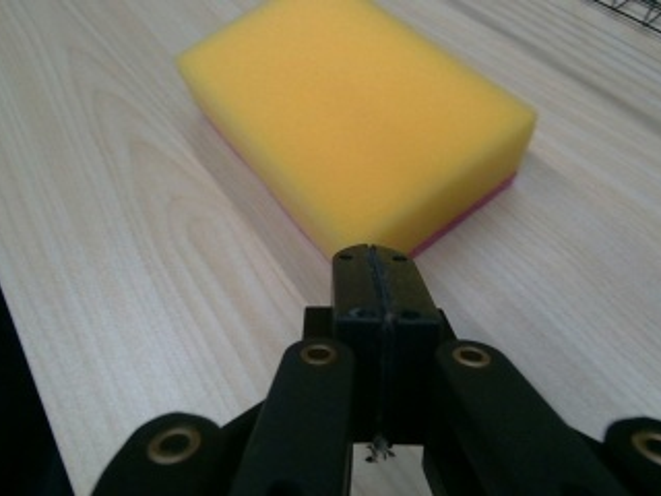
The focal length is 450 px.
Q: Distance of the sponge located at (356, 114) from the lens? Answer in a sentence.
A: Relative to the camera, the sponge located at (356, 114) sits at a depth of 5.4 inches.
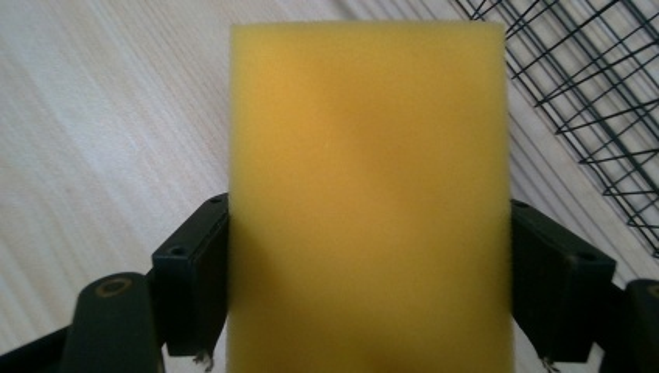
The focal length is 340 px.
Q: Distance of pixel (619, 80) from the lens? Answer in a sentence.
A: Relative to the camera, pixel (619, 80) sits at a depth of 4.8 inches.
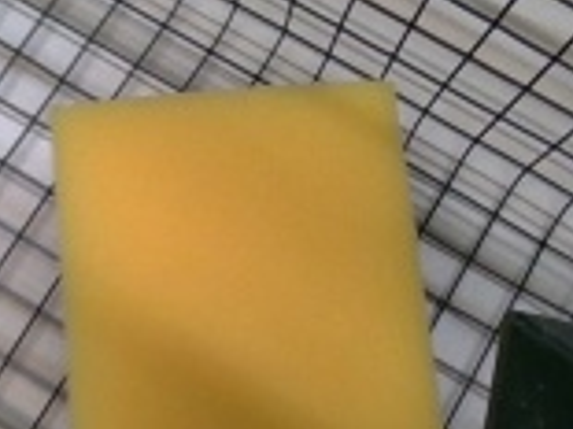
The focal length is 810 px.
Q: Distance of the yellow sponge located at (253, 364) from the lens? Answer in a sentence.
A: Relative to the camera, the yellow sponge located at (253, 364) sits at a depth of 5.9 inches.
